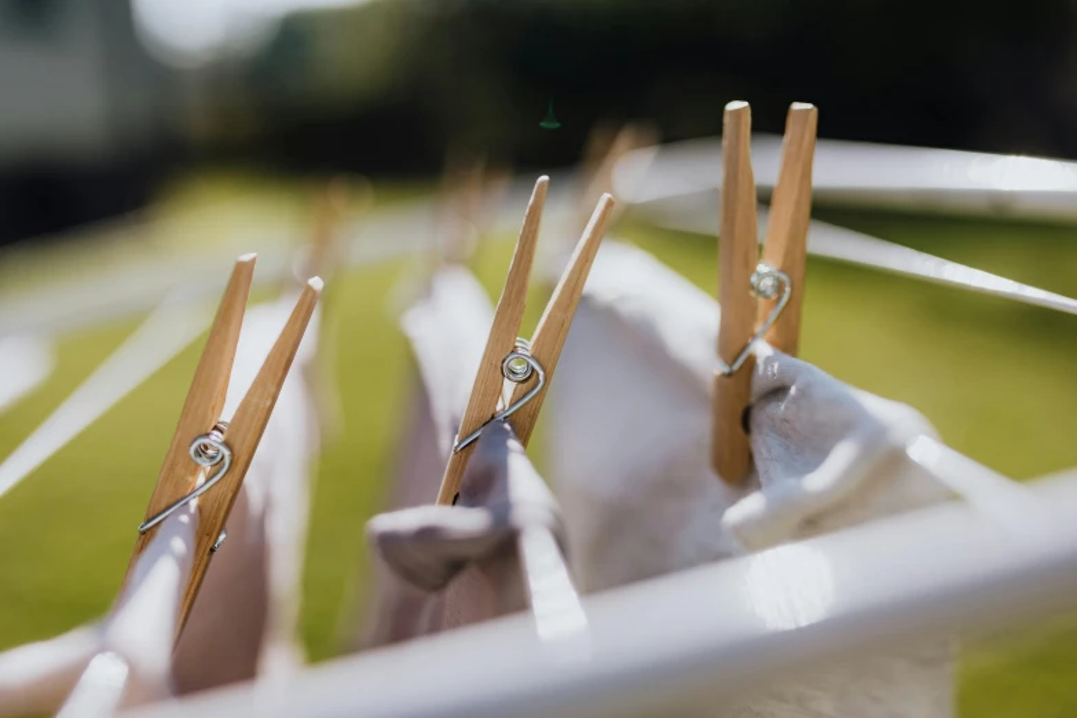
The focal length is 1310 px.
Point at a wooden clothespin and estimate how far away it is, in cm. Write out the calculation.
Pixel: (758, 275)
Opposite edges: (731, 482), (794, 105)
Span in pixels = sqrt((794 - 731)**2 + (482 - 105)**2) = 382 px
Actual span ~ 7.4 cm
Depth = focal length * actual span / span in pixels = 1310 * 7.4 / 382 = 25.4 cm
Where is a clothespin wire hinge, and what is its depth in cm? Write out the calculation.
Pixel: (207, 458)
Opposite edges: (143, 532), (227, 422)
Span in pixels = sqrt((227 - 143)**2 + (532 - 422)**2) = 138 px
Actual span ~ 2.4 cm
Depth = focal length * actual span / span in pixels = 1310 * 2.4 / 138 = 22.8 cm
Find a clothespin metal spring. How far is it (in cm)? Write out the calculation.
Pixel: (515, 374)
Opposite edges: (457, 453), (530, 344)
Span in pixels = sqrt((530 - 457)**2 + (453 - 344)**2) = 131 px
Actual span ~ 2.3 cm
Depth = focal length * actual span / span in pixels = 1310 * 2.3 / 131 = 23.0 cm
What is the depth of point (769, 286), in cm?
25.3
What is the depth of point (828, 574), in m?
0.155
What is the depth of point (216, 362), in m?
0.228
